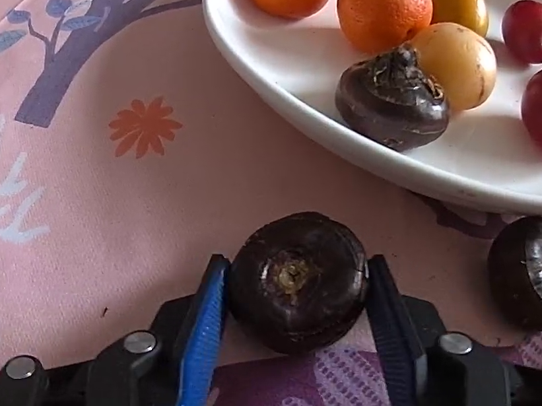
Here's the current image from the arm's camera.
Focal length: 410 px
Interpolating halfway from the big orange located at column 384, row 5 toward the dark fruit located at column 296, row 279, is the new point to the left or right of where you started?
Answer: Left
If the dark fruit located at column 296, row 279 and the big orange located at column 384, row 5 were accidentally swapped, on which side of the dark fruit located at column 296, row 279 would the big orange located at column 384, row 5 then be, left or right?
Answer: Left
